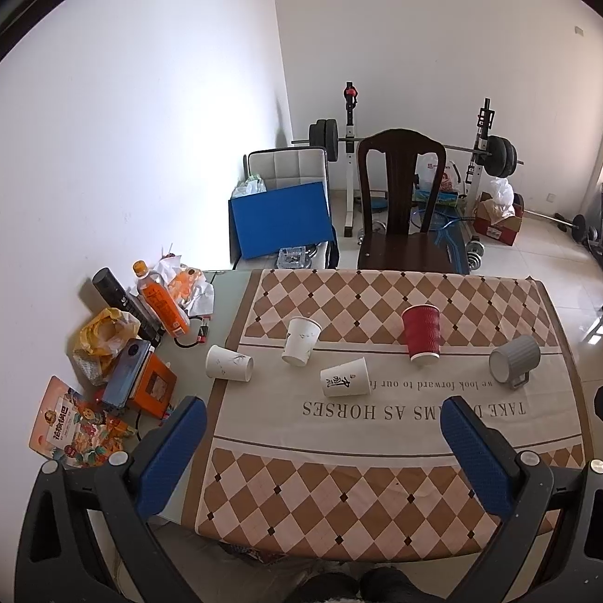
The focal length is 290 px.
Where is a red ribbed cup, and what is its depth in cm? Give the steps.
Pixel: (421, 333)
Edges: (419, 305), (426, 364)
Apparent span = √((426 − 419)² + (364 − 305)²) = 59 px
Real span ≈ 12.7 cm
Depth = focal length × real span / apparent span = 290 × 12.7 / 59 = 62.4 cm
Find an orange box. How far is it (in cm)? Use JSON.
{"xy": [152, 387], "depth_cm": 52.2}
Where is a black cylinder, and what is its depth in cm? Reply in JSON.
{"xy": [122, 302], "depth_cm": 53.9}
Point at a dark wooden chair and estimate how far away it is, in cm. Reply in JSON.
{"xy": [400, 208], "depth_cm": 132.5}
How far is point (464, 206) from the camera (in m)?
2.071
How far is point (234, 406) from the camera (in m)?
0.570
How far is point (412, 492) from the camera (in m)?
0.431
